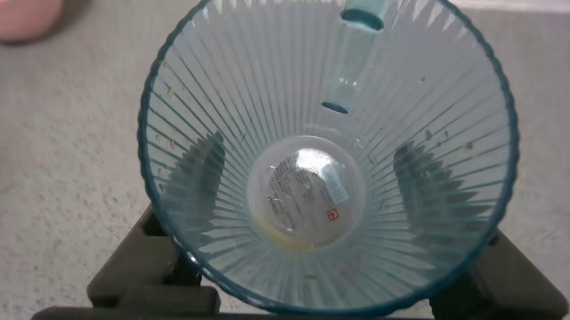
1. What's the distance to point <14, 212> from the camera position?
27.4cm
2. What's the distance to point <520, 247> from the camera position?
27.0cm
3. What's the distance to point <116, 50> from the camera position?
38.4cm
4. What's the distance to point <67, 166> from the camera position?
29.9cm
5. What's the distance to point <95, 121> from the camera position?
32.7cm
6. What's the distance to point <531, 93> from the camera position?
36.5cm
